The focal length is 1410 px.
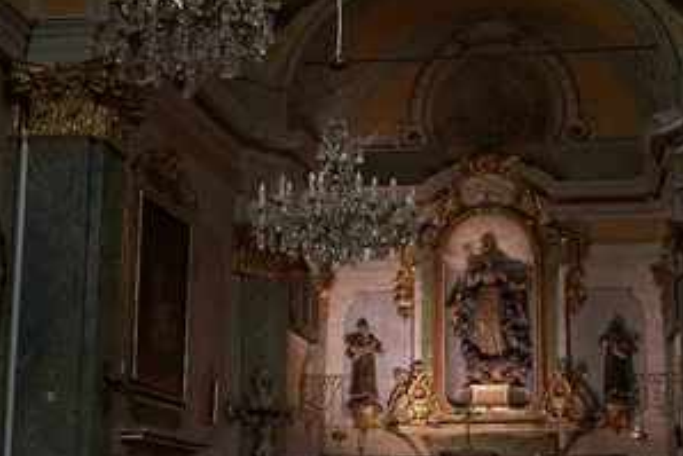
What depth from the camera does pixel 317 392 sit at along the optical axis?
19.8 m

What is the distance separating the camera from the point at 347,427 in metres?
19.9

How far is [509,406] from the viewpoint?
19.5 metres

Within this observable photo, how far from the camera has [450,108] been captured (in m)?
21.2

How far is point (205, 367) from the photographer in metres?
16.2

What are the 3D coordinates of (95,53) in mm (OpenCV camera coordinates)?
(-2108, -1490, 12132)

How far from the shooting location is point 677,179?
17.7 m

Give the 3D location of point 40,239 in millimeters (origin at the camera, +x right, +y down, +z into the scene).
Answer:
(-2527, 98, 11858)

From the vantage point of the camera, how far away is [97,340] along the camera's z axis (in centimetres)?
1168

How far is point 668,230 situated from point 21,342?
912cm

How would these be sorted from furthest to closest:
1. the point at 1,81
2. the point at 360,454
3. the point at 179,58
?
the point at 360,454, the point at 1,81, the point at 179,58

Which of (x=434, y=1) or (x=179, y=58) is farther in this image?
(x=434, y=1)

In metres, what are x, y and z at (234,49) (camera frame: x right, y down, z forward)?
(-0.66, -1.11, 8.77)

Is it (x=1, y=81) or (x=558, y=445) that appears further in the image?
(x=558, y=445)

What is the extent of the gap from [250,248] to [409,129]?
4.73m

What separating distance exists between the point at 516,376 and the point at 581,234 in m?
2.28

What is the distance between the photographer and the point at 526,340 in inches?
781

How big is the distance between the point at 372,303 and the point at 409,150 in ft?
7.91

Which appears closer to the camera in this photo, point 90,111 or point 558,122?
point 90,111

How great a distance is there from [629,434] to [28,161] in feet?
33.9

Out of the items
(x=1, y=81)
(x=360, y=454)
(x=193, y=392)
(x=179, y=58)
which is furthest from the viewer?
(x=360, y=454)

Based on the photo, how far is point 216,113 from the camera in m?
16.3

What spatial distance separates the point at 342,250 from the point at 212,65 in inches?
148
